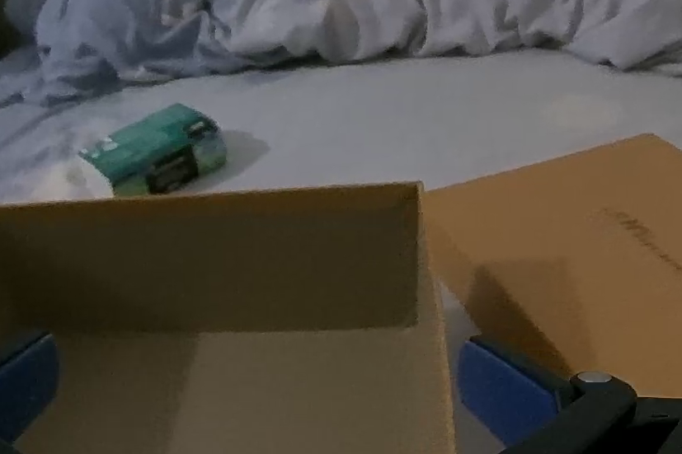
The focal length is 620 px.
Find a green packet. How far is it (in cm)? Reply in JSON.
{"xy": [176, 145], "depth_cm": 60.2}
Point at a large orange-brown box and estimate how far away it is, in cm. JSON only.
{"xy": [625, 260], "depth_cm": 34.4}
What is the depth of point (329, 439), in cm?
32.1
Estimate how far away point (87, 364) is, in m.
0.401
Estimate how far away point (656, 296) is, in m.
0.310
